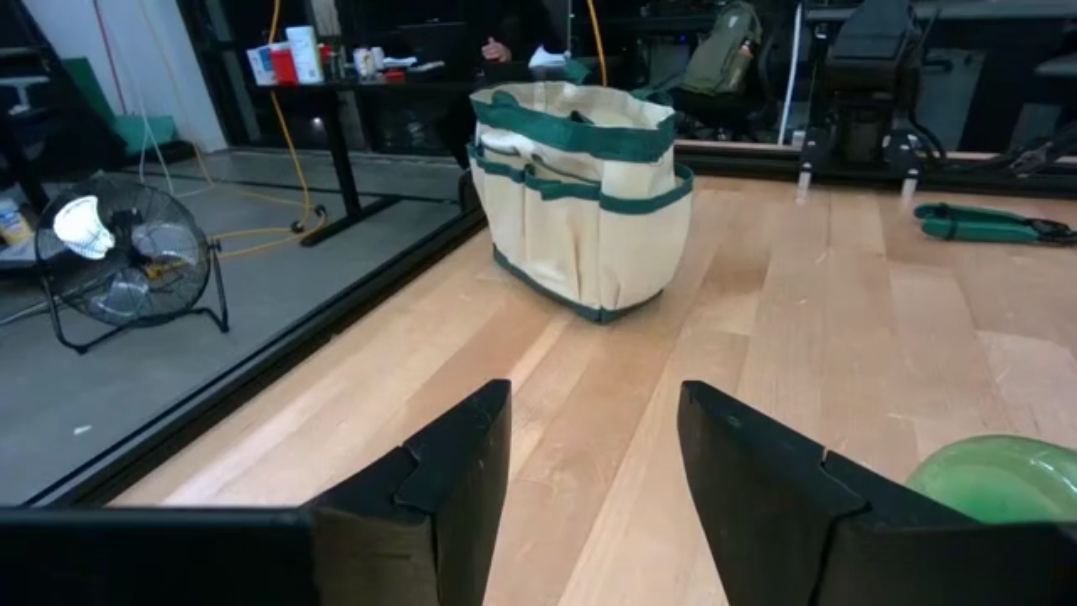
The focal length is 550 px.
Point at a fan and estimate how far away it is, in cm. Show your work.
Location: (128, 261)
Opposite edges: (116, 180), (138, 325)
Apparent size = sqrt((138 - 116)^2 + (325 - 180)^2) = 147 px
Real size ≈ 50.8 cm
Distance from the camera = focal length * real size / apparent size = 550 * 50.8 / 147 = 190.1 cm
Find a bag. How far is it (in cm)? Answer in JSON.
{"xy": [584, 191], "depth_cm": 35.6}
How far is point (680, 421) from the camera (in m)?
0.103
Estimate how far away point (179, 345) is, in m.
1.910
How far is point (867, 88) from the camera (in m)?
0.574
